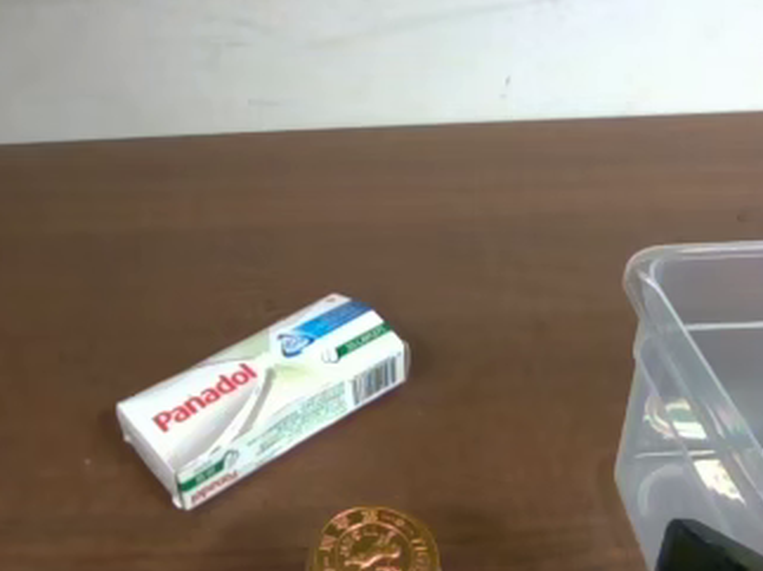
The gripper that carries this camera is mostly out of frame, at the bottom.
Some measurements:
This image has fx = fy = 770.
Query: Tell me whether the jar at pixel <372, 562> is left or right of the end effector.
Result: right
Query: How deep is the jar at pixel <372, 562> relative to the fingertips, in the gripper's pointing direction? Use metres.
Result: about 0.096 meters
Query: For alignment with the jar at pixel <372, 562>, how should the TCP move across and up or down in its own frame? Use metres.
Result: 0.025 meters to the right and 0.097 meters down
